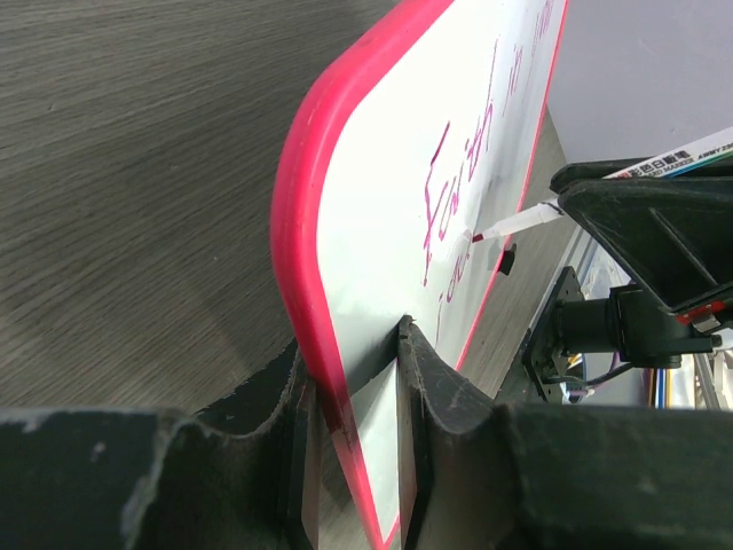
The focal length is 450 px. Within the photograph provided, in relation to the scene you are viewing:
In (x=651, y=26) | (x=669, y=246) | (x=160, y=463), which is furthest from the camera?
(x=651, y=26)

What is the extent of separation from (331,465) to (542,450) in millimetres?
257

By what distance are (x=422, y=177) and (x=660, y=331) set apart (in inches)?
16.81

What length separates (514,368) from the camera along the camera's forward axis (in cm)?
46.3

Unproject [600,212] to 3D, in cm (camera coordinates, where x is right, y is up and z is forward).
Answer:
(10.3, 2.9, 19.8)

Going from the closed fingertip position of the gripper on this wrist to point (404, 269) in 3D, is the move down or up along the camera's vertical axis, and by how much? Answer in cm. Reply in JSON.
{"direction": "up", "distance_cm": 2.0}

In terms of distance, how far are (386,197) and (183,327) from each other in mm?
154

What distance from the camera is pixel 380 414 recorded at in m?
0.154

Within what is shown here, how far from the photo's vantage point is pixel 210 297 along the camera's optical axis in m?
0.228

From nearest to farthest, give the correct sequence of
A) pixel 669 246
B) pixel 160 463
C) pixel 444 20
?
pixel 160 463, pixel 444 20, pixel 669 246

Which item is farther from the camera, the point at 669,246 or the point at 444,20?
the point at 669,246

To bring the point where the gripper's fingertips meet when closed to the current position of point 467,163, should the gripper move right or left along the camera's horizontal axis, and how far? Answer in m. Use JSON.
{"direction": "right", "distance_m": 0.041}

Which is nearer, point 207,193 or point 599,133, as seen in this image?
point 207,193

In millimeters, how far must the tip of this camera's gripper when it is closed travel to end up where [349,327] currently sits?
48

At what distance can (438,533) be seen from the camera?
2.72 inches

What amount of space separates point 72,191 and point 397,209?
0.156 meters

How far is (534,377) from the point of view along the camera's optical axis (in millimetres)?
482

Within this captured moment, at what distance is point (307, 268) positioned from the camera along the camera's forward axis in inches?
2.94

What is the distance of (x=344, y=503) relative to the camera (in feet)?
0.894

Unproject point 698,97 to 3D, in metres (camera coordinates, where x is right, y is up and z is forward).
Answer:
(0.437, 0.237, 0.588)

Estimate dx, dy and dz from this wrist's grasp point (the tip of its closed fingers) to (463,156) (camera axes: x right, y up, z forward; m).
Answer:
(0.038, 0.061, 0.011)

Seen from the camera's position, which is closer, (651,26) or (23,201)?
(23,201)

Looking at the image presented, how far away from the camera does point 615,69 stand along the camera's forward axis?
61.7 cm

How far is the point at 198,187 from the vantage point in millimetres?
232

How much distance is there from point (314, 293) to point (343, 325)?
0.065 ft

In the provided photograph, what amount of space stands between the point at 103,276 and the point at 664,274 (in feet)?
0.835

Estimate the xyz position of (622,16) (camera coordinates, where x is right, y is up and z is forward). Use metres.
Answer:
(0.335, 0.343, 0.584)
